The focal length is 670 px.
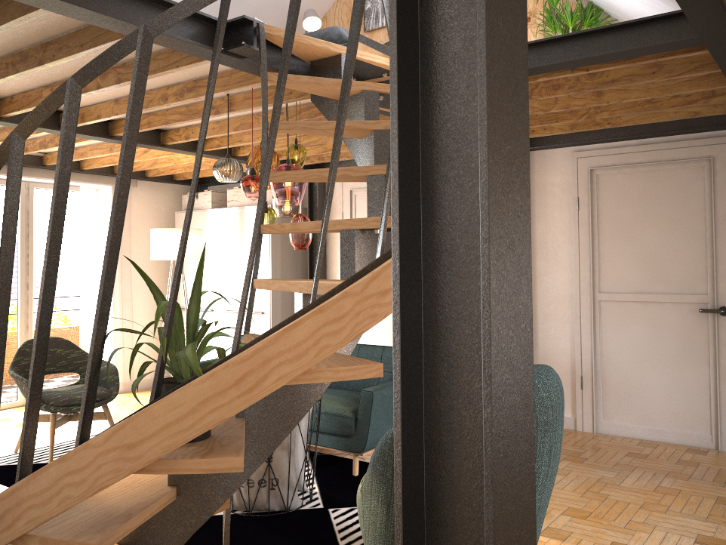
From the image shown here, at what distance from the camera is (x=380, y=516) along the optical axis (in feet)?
8.93

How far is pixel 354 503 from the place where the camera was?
13.0 ft

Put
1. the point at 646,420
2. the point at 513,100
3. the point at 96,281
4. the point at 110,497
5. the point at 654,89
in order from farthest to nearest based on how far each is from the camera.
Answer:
the point at 96,281, the point at 646,420, the point at 654,89, the point at 110,497, the point at 513,100

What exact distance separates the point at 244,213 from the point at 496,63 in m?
6.37

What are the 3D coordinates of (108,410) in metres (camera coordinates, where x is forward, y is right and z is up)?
(5.12, -1.93, -1.04)

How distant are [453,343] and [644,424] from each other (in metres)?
4.99

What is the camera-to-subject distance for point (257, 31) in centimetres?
294

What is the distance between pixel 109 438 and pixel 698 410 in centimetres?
459

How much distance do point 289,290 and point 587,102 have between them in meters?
2.69

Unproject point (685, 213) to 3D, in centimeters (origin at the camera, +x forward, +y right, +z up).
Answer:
(506, 245, 44)

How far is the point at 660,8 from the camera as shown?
11.2ft

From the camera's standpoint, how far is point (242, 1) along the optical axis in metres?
6.28

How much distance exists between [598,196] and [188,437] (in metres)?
4.49

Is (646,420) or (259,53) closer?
(259,53)

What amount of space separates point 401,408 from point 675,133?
16.1 feet

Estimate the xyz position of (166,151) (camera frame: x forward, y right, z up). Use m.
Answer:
(5.57, -1.65, 1.02)

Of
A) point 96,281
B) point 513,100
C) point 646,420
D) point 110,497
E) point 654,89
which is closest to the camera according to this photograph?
point 513,100

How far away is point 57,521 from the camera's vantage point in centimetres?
199

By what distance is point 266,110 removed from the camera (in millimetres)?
2891

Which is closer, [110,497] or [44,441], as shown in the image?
[110,497]

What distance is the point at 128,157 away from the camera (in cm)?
184

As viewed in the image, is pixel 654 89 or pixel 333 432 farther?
pixel 333 432

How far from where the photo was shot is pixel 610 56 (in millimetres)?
3116
